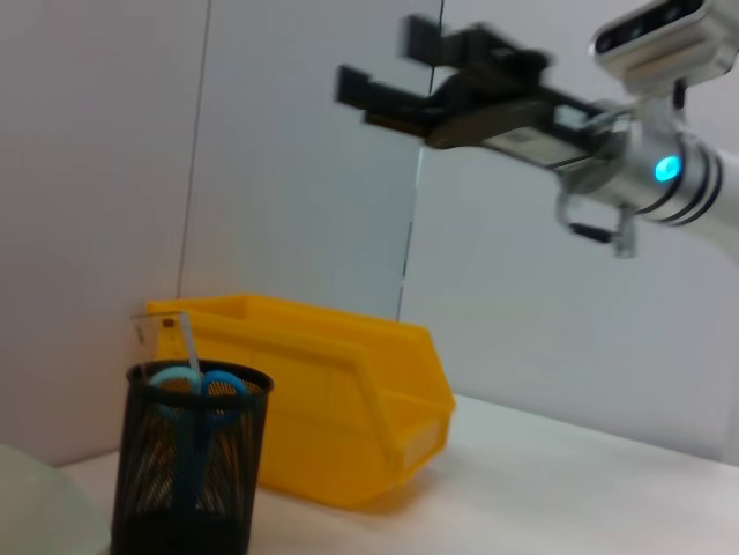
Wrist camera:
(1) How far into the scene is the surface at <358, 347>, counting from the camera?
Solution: Maybe 471 millimeters.
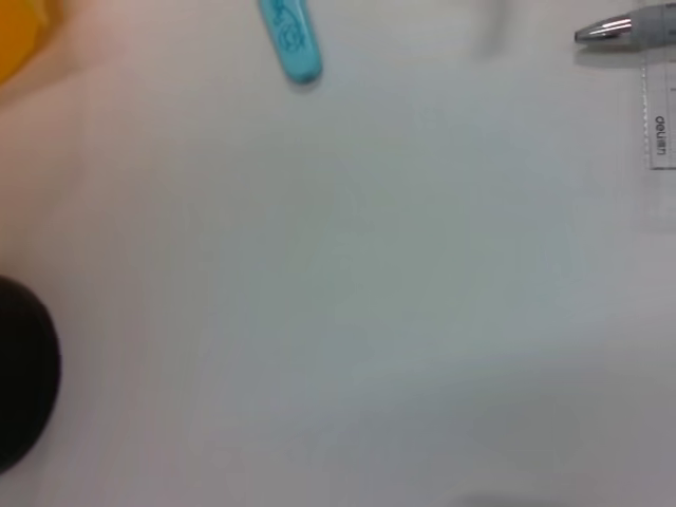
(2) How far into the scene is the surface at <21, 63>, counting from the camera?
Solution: Maybe 274 millimeters.
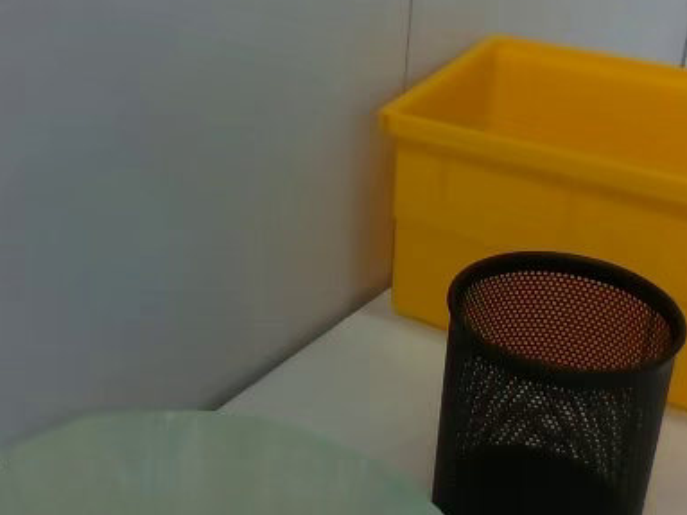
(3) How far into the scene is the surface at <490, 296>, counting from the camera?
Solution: Maybe 441 millimeters.
